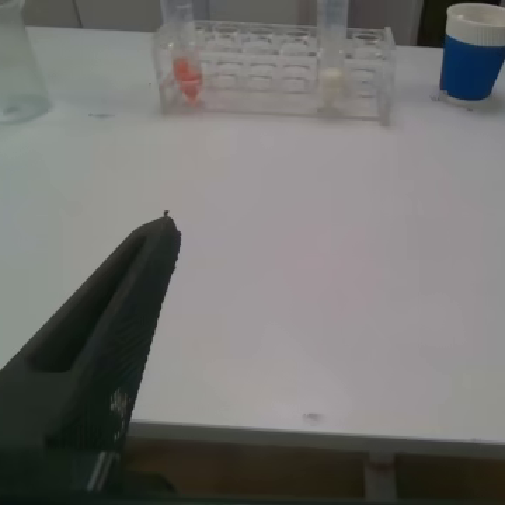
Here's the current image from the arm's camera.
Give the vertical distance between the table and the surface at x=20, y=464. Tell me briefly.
It's 16.3 cm up.
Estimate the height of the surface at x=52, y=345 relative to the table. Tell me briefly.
Its height is 16.0 cm.
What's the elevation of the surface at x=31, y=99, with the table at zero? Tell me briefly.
Its height is 1.7 cm.
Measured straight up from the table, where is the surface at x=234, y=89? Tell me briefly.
It's 1.8 cm up.
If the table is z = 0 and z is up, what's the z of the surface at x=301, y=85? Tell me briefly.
It's 2.6 cm up.
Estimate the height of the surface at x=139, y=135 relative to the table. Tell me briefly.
It's 0.0 cm up.
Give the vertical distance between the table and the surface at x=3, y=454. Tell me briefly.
Its height is 16.5 cm.
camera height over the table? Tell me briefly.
The camera is at 22.8 cm.
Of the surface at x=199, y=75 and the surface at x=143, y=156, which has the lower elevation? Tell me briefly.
It's the surface at x=143, y=156.
